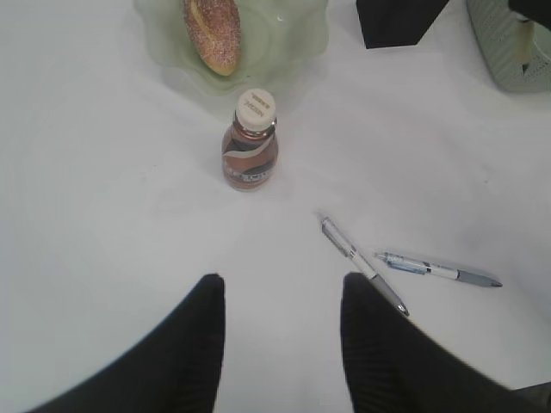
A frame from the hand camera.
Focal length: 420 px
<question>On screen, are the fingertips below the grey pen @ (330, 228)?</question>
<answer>Yes.</answer>
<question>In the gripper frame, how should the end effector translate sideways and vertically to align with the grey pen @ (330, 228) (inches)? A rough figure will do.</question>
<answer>Right: 2 in, then down: 5 in.</answer>
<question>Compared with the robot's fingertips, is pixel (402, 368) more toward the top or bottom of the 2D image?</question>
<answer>Bottom.</answer>
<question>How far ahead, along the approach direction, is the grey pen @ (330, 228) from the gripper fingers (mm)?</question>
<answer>~331 mm.</answer>
